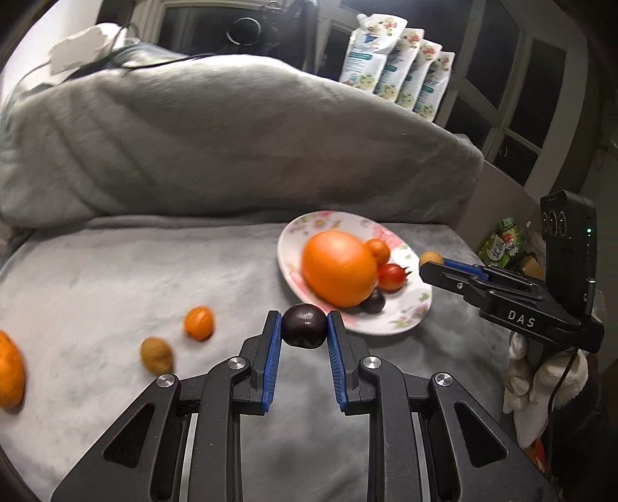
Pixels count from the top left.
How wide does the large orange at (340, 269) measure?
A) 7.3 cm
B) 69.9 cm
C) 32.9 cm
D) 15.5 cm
A
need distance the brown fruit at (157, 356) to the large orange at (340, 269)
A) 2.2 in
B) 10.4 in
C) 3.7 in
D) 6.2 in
D
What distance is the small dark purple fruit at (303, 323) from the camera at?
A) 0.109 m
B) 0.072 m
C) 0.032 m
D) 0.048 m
A
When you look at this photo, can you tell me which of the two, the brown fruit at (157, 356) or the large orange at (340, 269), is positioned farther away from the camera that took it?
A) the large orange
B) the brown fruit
A
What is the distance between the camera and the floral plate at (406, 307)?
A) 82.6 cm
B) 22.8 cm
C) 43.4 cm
B
